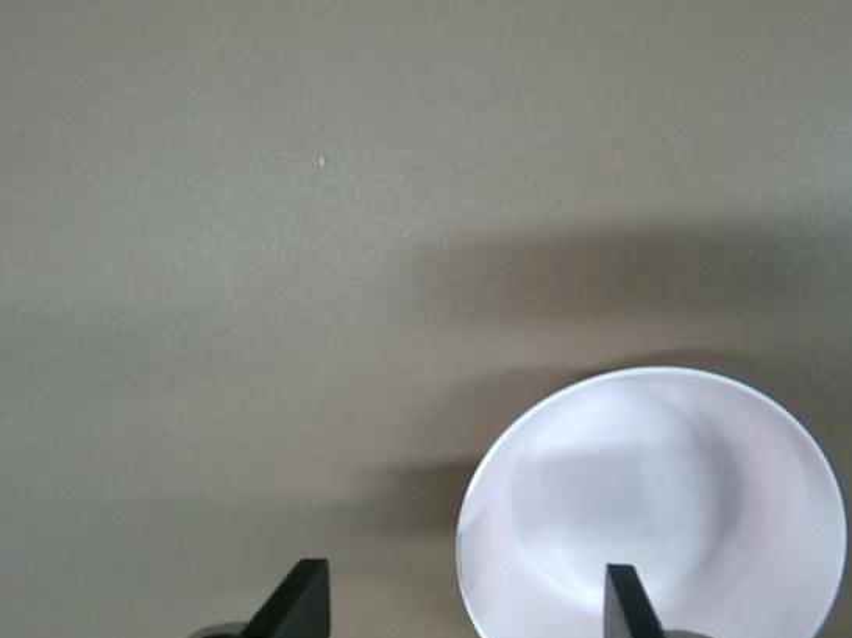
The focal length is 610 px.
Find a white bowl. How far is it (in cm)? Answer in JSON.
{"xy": [671, 471], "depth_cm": 22.2}
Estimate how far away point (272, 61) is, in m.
0.20
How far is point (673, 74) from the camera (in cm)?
19.7
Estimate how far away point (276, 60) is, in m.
0.20
